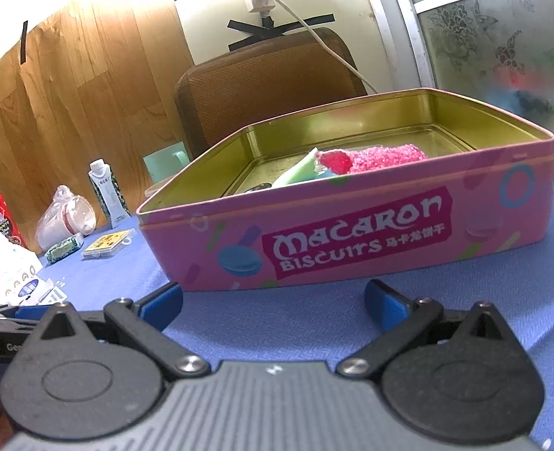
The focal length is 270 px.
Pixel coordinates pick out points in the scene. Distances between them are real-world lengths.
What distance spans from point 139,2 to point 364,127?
0.51 m

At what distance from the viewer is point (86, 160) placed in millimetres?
501

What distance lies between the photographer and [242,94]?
474 mm

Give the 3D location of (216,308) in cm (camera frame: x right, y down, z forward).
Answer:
(-3.9, 5.4, 17.5)

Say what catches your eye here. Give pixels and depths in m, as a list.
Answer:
- fuzzy pink sock (384, 157): 0.162 m
- open pink biscuit tin (354, 232): 0.144 m

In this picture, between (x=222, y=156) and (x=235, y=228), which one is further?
(x=222, y=156)

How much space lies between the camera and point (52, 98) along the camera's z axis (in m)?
0.42

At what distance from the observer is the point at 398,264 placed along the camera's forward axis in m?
0.15

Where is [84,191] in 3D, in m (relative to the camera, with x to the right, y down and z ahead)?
(-0.438, -0.074, 0.526)

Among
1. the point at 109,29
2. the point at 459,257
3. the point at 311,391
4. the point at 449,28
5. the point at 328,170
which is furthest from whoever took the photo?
the point at 109,29

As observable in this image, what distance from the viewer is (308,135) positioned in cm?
41.8

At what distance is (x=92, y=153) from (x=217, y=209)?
0.52 m

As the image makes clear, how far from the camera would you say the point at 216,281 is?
186mm

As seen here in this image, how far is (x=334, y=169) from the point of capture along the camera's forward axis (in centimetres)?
17.6

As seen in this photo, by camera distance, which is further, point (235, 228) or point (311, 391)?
point (235, 228)

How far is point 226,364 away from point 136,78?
578mm

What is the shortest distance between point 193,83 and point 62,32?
36.9 cm

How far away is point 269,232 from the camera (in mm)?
155
